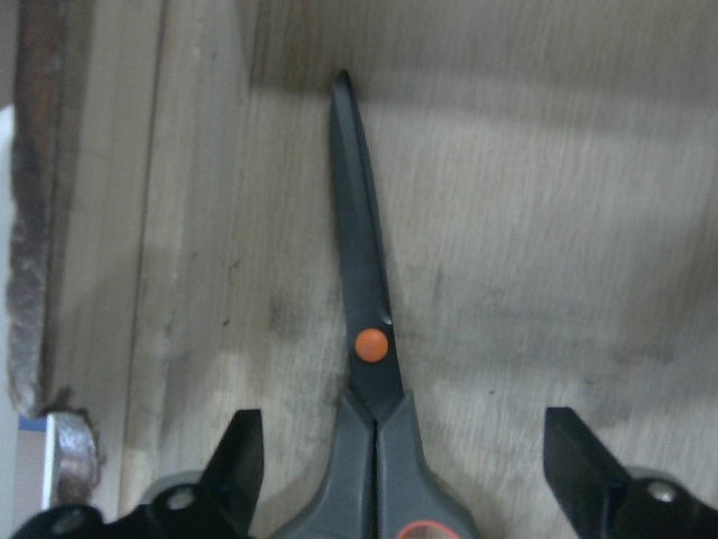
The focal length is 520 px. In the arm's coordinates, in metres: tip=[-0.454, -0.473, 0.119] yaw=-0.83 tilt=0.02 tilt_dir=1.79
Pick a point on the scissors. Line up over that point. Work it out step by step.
Scissors: pixel (361, 282)
Going straight down, the gripper lands at: (402, 457)
Gap right in the image: about -0.011 m
Gap up in the image: about 0.056 m
Image right, in the arm's axes = (cos(yaw), sin(yaw)) = (cos(-0.83), sin(-0.83)) = (0.675, -0.738)
Image up, in the arm's axes = (-sin(yaw), cos(yaw)) = (0.738, 0.675)
Move = gap right * image right + gap up * image up = -0.011 * (0.675, -0.738) + 0.056 * (0.738, 0.675) = (0.034, 0.046) m
New position = tip + move = (-0.454, -0.473) + (0.034, 0.046) = (-0.420, -0.427) m
Distance to move = sqrt(0.034^2 + 0.046^2) = 0.057 m
Lined up before the move (within 0.02 m)? 0.057 >= 0.02, so no
